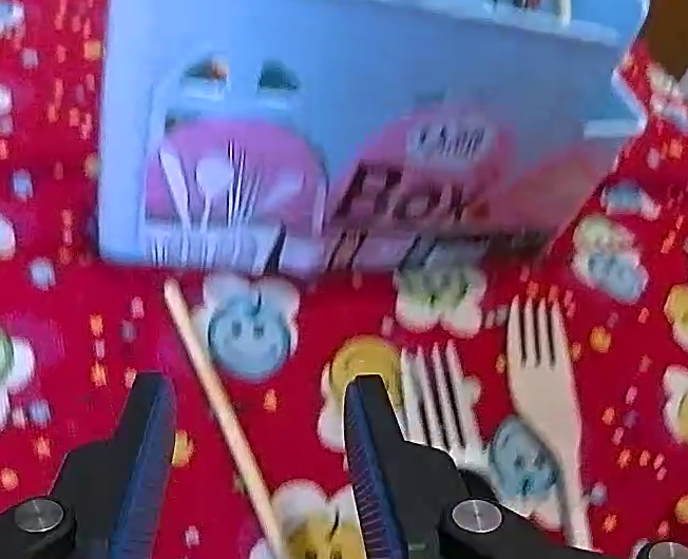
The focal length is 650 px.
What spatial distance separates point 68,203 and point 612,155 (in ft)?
0.674

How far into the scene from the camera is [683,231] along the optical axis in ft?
1.048

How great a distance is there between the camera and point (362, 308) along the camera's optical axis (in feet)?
0.725

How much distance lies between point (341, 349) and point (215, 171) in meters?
0.070

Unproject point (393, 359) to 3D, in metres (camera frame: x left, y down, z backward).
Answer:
(-0.016, 0.026, -0.211)

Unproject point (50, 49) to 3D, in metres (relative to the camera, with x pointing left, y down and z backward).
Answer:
(0.133, -0.105, -0.263)

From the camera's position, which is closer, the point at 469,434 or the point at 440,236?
the point at 469,434

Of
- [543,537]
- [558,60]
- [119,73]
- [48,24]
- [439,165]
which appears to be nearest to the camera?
[543,537]

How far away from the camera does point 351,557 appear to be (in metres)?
0.166

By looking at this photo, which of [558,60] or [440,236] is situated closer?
[558,60]

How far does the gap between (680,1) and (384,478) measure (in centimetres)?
164.7

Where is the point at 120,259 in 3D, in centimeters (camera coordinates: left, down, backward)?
(7.3, -0.6, -20.6)

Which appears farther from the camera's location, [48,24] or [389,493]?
[48,24]

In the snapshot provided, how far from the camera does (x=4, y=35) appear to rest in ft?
0.856

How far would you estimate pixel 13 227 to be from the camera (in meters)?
0.215

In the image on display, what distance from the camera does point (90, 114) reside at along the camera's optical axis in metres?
0.243

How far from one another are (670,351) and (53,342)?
0.231 meters

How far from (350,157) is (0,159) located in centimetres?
13.8

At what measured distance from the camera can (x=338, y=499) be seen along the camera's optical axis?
0.176 meters

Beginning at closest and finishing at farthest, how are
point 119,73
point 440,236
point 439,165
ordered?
point 119,73 < point 439,165 < point 440,236

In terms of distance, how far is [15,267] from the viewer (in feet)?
0.625

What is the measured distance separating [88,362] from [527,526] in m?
0.140

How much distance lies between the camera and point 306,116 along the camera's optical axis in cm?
16.9
